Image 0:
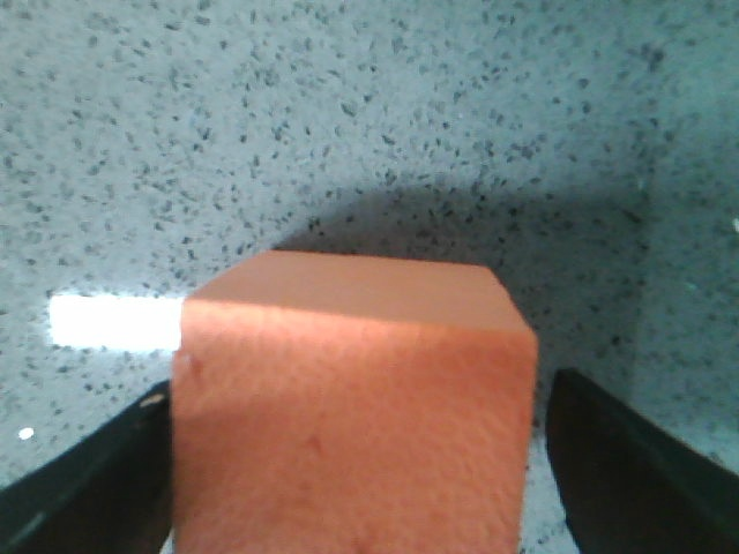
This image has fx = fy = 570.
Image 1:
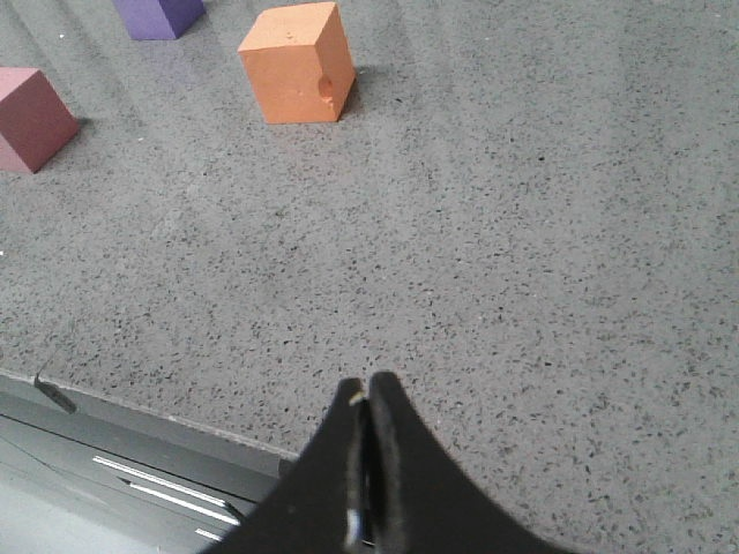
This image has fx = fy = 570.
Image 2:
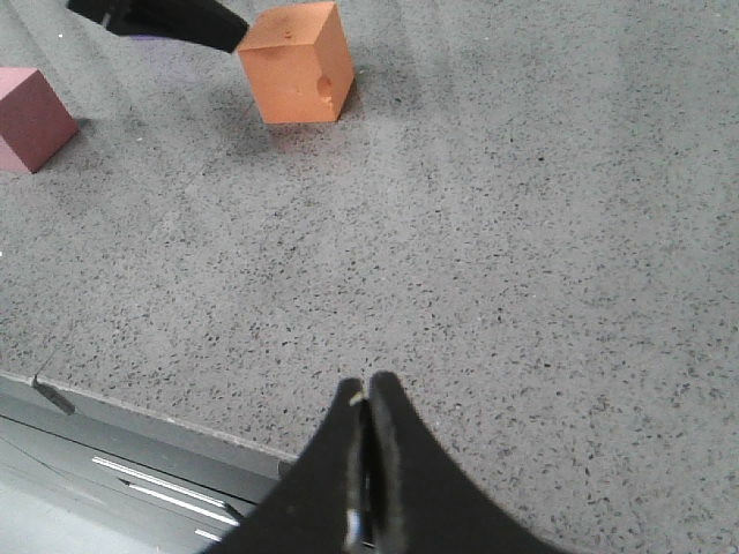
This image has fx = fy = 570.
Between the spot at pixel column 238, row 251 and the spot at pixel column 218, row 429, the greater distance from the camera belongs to the spot at pixel column 238, row 251.
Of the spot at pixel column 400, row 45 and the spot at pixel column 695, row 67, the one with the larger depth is the spot at pixel column 400, row 45.
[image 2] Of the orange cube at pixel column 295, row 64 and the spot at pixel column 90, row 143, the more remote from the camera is the spot at pixel column 90, row 143.
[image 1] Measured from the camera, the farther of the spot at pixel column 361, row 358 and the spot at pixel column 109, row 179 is the spot at pixel column 109, row 179.
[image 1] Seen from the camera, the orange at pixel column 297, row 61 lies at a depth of 394 mm.
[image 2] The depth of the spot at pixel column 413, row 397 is 263 mm.
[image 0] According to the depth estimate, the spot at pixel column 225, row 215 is 156 mm from the camera.
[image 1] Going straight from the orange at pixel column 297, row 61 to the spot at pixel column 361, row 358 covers 222 mm.
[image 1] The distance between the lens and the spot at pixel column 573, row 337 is 267 mm.
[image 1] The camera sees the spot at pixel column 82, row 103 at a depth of 532 mm.
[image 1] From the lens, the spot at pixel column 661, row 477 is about 220 mm away.
